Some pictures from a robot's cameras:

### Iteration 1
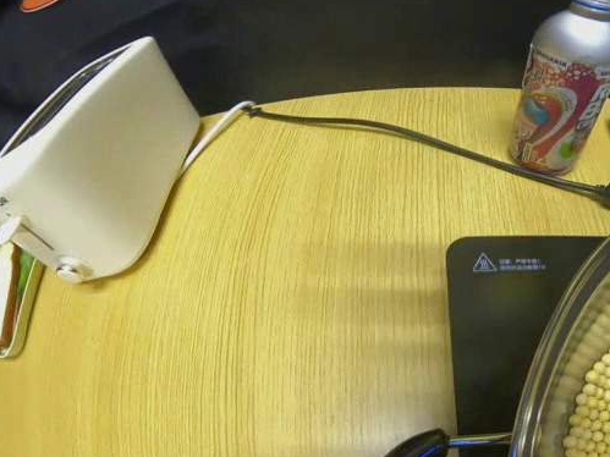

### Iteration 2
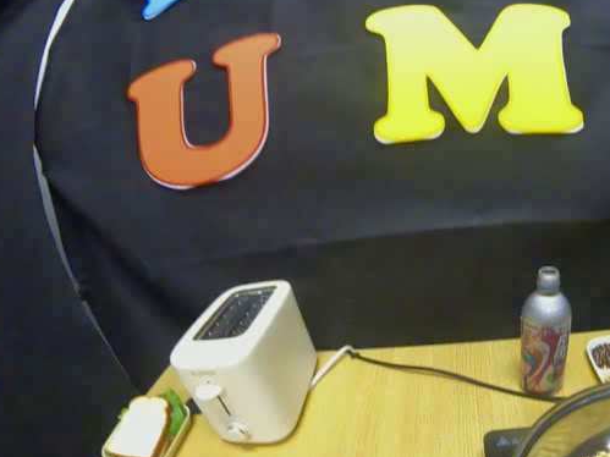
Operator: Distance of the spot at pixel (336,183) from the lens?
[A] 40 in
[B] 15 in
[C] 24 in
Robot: C
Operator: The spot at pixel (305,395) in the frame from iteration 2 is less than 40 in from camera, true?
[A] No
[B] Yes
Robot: B
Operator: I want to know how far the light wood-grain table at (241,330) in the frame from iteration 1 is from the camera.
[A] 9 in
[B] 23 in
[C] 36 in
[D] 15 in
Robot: A
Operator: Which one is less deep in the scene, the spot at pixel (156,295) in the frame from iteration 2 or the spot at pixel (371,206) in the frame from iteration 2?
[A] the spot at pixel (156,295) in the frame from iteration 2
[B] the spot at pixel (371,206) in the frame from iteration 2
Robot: B
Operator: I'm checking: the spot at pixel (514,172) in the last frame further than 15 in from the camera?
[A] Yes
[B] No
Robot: A
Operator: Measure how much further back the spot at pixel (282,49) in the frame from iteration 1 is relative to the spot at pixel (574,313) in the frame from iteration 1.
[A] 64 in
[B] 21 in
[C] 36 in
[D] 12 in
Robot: D
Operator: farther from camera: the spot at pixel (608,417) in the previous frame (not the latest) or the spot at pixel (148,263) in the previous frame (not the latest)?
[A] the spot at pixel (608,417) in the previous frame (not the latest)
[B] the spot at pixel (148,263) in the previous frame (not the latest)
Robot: B
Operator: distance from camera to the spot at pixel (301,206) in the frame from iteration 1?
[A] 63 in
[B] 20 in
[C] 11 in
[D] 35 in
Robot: C
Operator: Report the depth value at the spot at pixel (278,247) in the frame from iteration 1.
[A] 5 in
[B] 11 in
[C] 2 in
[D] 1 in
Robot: B
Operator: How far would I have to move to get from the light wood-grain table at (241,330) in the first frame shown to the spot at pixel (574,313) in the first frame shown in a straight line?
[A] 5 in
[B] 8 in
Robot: B
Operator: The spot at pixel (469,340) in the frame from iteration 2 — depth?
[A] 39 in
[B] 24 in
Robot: B
